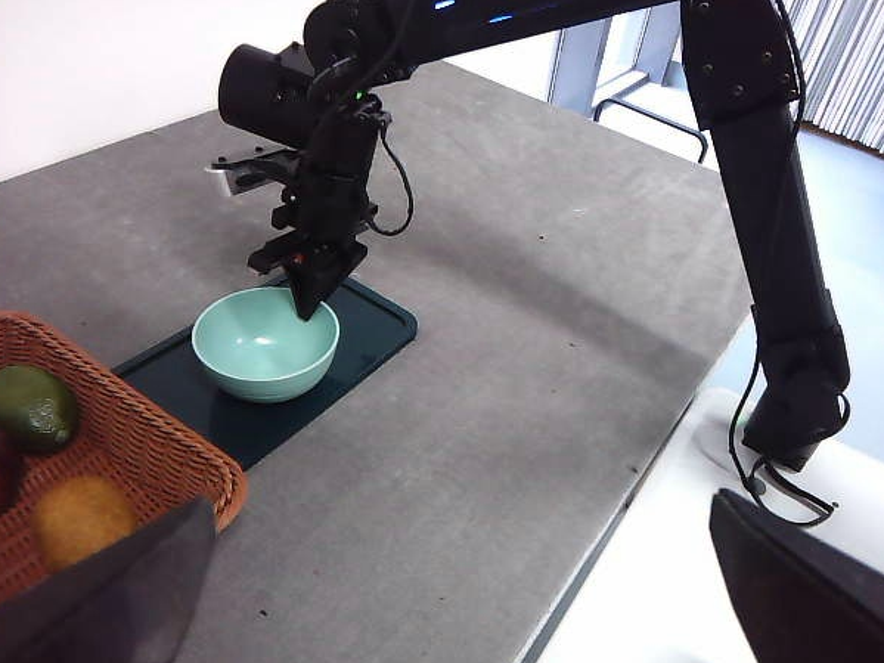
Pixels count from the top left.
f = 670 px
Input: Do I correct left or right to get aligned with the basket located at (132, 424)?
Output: Left!
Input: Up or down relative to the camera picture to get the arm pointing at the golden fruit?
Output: Shift down, then it points at the golden fruit.
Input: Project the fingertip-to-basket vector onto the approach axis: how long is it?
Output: It's 342 mm.
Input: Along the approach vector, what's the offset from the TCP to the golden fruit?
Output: Approximately 259 mm.
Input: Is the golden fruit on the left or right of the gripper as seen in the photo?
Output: I'm going with left.
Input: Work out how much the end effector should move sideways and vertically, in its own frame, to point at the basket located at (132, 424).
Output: It's 248 mm left and 154 mm down in the gripper's frame.
